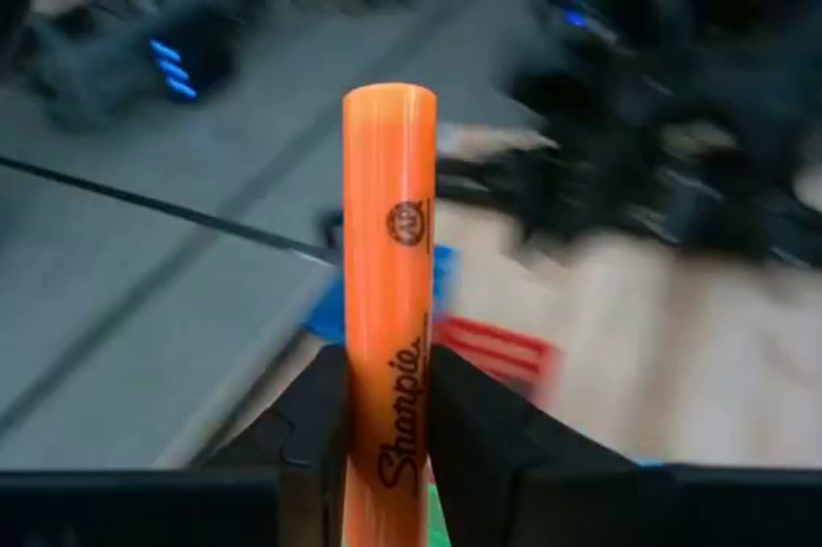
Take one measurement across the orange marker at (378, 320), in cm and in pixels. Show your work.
Physical span ≈ 1.6 cm
Endpoints: (346, 320), (430, 320)
Span in pixels = 430 - 346 = 84 px
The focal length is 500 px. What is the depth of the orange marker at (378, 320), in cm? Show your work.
Distance from the camera = focal length * physical span / span in pixels = 500 * 1.6 / 84 = 9.5 cm
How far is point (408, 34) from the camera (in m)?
3.58
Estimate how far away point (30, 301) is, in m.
2.27
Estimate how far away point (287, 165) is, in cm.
266.7
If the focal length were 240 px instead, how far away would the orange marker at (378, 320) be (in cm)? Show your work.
Distance from the camera = focal length * physical span / span in pixels = 240 * 1.6 / 84 = 4.6 cm
